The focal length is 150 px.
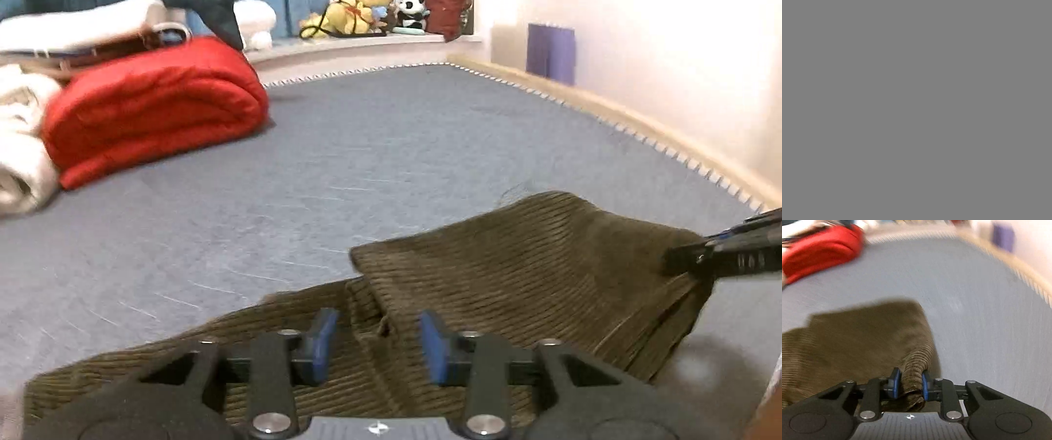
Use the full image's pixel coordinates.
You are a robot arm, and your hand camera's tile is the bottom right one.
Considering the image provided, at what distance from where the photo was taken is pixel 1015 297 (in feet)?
1.299

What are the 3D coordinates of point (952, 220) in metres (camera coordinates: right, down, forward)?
(0.359, -1.086, 1.132)

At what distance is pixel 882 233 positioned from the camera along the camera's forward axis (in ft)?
3.595

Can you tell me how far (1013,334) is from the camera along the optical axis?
0.922 ft

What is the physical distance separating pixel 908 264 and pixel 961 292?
12.85 inches

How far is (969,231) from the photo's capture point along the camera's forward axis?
1.142m

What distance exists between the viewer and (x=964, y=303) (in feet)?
1.198

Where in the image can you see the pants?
[844, 343]

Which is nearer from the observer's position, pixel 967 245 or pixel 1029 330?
pixel 1029 330

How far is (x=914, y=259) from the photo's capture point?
0.660m

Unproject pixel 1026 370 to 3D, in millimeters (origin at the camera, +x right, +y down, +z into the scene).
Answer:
(215, 74, 218)

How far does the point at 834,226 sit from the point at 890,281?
0.746 metres

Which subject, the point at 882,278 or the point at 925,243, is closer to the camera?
the point at 882,278

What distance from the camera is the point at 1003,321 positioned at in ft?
1.025

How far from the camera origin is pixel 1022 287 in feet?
1.480

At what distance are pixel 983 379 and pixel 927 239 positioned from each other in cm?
122.6

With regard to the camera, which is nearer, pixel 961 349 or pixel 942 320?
pixel 961 349

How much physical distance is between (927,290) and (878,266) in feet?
1.164
